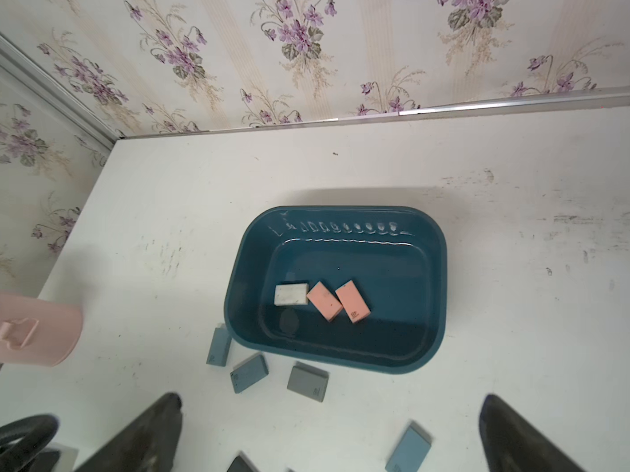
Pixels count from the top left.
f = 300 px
Query: Imagine a barrier running down the left edge of the frame. Which would be nearer to it sideways, the blue eraser @ 411,450 or the white eraser @ 290,293?
Result: the white eraser
Query: Were the wrist camera rolled upside down about its lens axis, would the blue eraser @ 411,450 show up to the left or right of the white eraser @ 290,293?
Result: left
Query: Counting items across the picture from one side, which side, left or right, should you count from for the grey eraser @ 251,371 to be counted before the pink eraser @ 352,301?
Result: left
Query: In the camera view, does sliding the grey eraser @ 251,371 toward the pink eraser @ 352,301 mean moving it right or left?
Result: right
